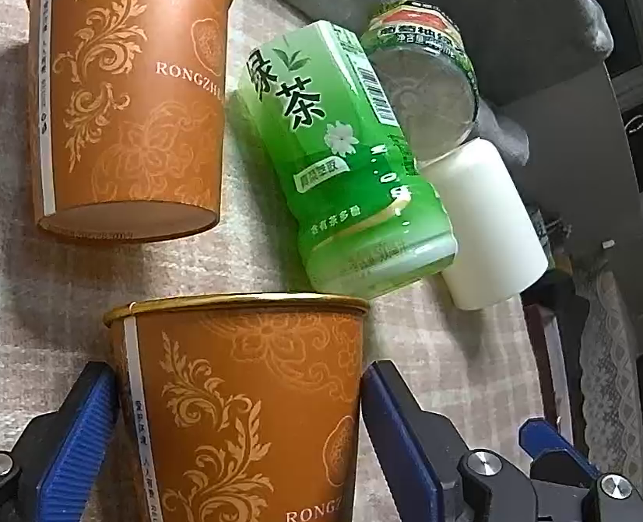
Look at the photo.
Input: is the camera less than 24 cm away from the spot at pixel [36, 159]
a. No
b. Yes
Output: b.
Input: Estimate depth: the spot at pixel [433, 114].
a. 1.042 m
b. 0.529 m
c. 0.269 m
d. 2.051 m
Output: c.
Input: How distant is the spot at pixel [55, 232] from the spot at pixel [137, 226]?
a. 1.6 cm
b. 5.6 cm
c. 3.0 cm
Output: c.
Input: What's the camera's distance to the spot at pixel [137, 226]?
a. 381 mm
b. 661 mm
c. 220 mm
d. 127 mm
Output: d.
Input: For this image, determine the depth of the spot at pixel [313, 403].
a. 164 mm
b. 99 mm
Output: b.
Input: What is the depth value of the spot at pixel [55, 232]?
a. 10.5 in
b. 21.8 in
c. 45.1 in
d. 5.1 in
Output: d.
